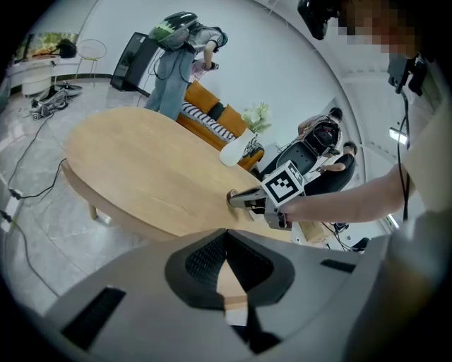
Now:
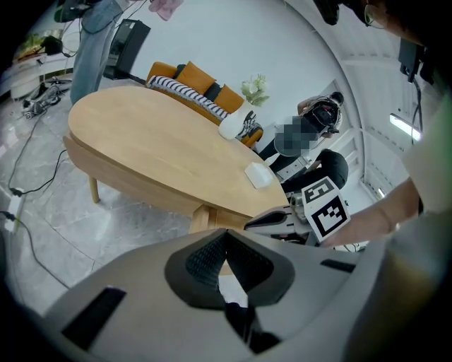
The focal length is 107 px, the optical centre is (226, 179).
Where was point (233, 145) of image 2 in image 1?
[233, 172]
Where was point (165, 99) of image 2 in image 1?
[166, 122]
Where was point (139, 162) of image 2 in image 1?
[133, 202]
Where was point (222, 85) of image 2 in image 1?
[225, 105]
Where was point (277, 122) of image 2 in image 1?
[278, 142]
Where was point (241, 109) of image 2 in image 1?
[243, 136]
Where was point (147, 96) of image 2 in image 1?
[148, 120]
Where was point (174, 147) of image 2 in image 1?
[171, 182]
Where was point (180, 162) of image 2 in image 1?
[175, 201]
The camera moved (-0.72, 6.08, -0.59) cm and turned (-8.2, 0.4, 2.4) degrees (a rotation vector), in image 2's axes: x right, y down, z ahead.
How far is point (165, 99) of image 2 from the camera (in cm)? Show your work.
Match in image 1: (166, 122)
Lens distortion: too large to triangulate
Estimated depth ≈ 39.9 cm
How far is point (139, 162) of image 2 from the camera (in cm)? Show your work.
Match in image 1: (133, 202)
Lens distortion: too large to triangulate
Estimated depth ≈ 17.4 cm
